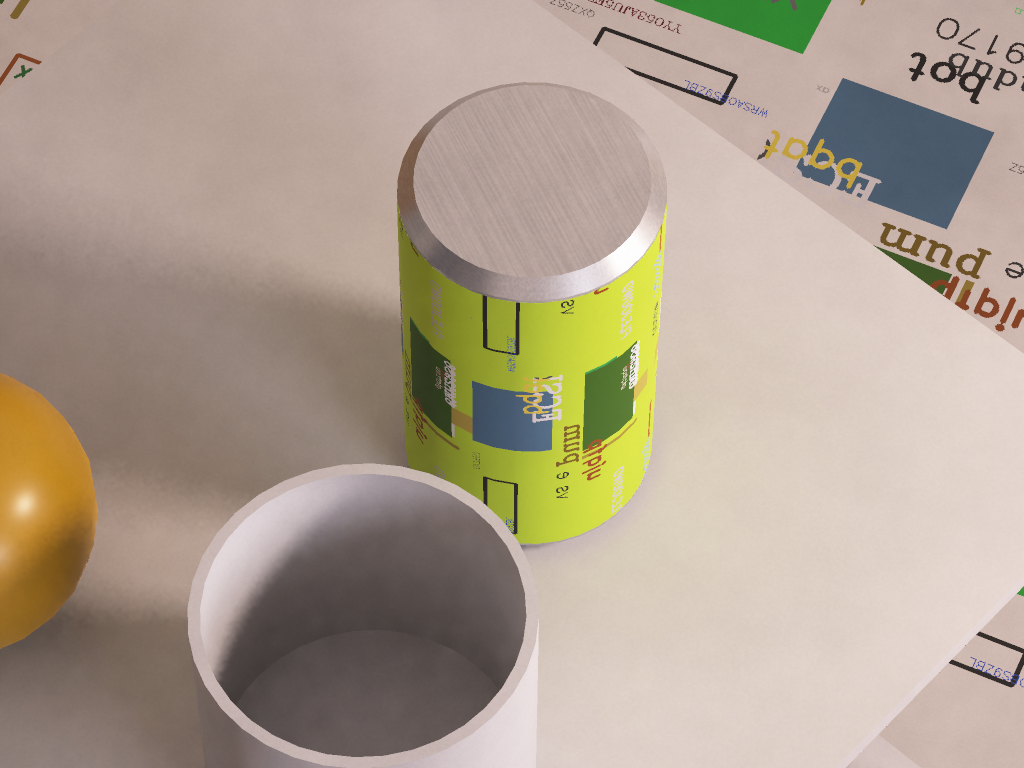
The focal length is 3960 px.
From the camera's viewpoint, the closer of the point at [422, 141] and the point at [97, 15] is the point at [422, 141].
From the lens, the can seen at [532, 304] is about 950 mm away.
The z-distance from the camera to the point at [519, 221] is 957 mm.
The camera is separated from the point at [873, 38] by 1788 mm.
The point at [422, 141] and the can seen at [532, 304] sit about 52 mm from each other.
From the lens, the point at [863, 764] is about 1296 mm away.
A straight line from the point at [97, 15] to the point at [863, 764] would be 651 mm long.
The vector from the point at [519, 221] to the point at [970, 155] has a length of 823 mm.
